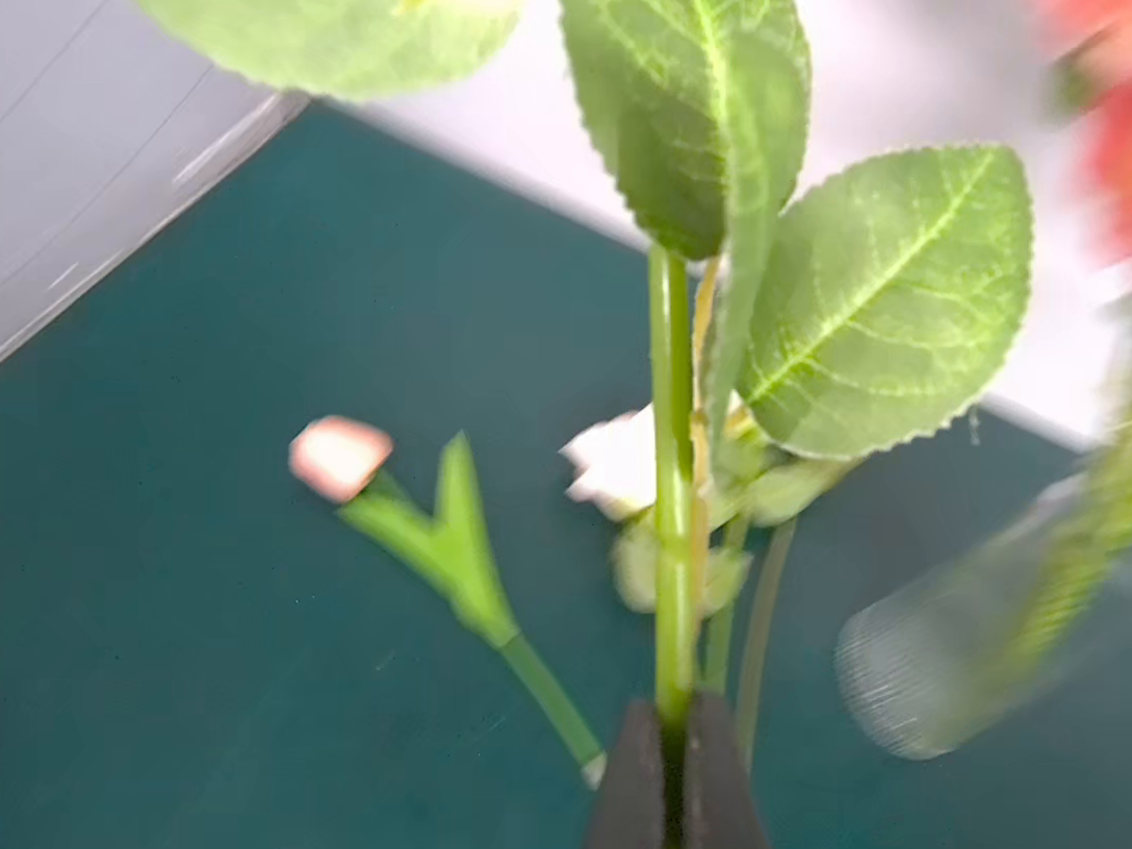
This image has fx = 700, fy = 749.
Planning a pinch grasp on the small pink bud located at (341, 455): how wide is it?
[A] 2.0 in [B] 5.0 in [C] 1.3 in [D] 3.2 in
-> [A]
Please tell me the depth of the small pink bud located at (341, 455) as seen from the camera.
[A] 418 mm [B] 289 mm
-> [A]
